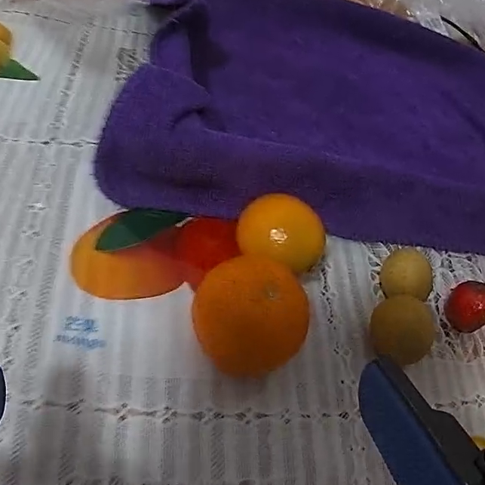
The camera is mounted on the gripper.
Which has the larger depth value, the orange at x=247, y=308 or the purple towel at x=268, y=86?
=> the purple towel
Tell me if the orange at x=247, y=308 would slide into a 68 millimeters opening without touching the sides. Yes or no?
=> yes
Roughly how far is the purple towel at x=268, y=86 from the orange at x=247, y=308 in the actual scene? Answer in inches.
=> 6.7 inches
